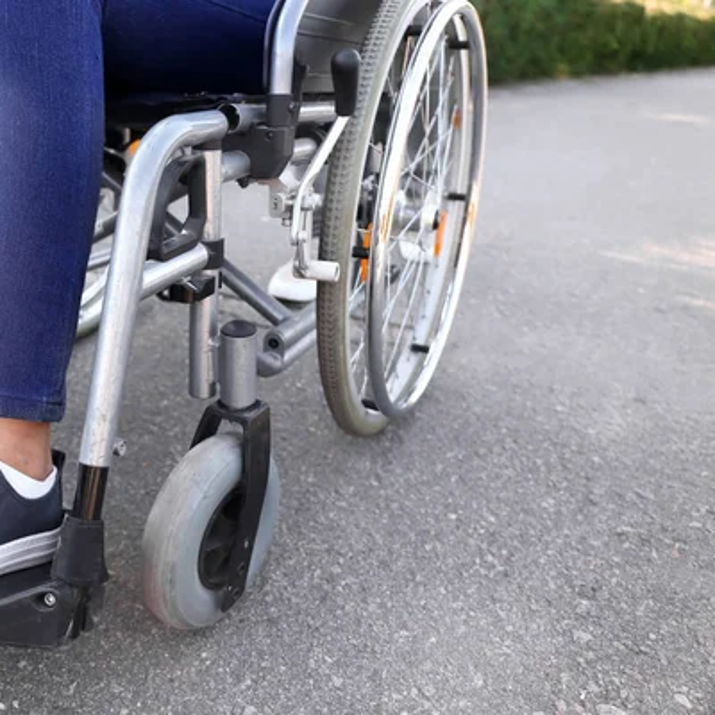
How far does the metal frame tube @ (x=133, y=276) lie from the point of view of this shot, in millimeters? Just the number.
1119
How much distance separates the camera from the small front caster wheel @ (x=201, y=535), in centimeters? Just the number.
121.8
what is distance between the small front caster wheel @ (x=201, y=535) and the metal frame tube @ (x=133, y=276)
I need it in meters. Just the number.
0.243
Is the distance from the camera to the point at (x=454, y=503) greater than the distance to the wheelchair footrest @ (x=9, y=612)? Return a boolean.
true
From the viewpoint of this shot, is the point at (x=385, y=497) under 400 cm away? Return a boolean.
true
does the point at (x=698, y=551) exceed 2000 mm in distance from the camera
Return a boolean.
false
